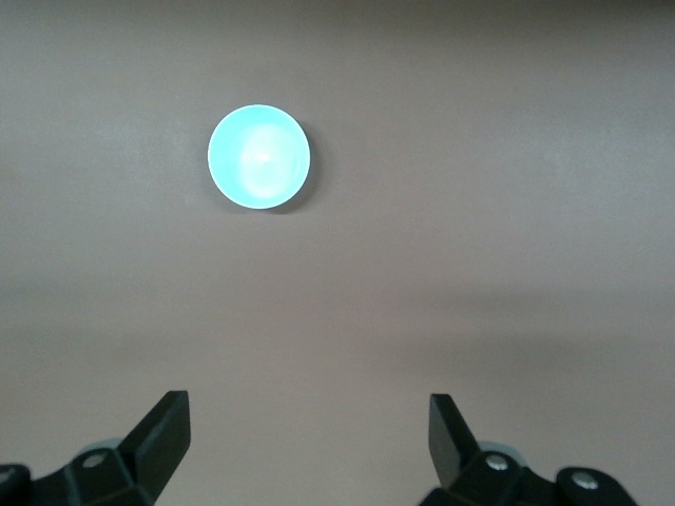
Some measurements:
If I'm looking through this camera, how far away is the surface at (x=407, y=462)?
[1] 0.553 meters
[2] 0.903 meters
[1] 0.553 meters
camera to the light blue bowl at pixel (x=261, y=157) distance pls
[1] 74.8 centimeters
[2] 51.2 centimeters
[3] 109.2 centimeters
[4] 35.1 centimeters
[2] 51.2 centimeters
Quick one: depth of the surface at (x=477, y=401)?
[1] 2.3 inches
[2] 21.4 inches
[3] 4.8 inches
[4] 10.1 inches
[2] 21.4 inches
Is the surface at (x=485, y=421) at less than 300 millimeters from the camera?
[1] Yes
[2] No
[2] No
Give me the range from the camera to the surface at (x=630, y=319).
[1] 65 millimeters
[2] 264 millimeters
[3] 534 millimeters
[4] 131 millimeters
[3] 534 millimeters
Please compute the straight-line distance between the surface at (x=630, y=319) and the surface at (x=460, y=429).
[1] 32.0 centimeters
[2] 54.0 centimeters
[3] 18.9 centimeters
[2] 54.0 centimeters
